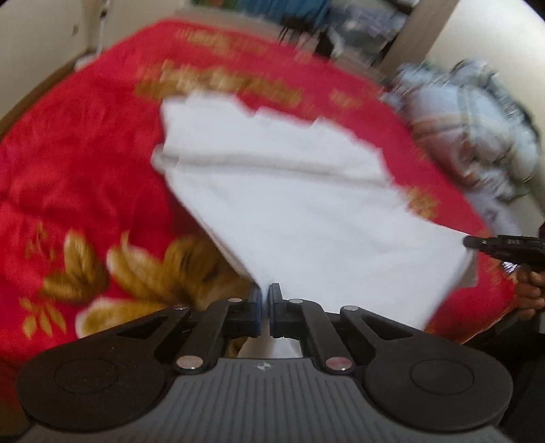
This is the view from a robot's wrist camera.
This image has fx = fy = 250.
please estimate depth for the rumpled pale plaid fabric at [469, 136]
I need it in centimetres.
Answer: It's 74.7 centimetres away.
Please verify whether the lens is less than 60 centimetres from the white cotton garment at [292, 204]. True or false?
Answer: true
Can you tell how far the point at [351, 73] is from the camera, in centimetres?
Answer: It's roughly 151.9 centimetres from the lens.
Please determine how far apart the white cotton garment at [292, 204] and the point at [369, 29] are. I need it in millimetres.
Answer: approx 2358 millimetres
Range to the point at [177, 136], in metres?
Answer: Roughly 0.338 metres.
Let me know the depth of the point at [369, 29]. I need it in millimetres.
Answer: 1621 millimetres, roughly.
